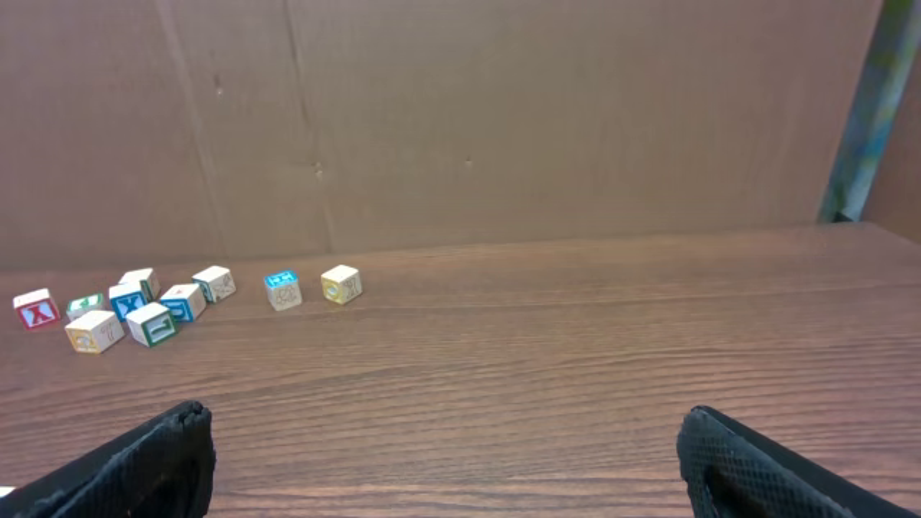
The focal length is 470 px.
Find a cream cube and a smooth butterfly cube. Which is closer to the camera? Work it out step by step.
Cream cube: at (94, 331), depth ≈ 44.9 cm
Smooth butterfly cube: at (282, 287), depth ≈ 50.1 cm
Comparison: 44.9 < 50.1
Closer: cream cube
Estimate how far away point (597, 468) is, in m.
0.299
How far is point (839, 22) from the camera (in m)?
0.528
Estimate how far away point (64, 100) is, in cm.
56.8
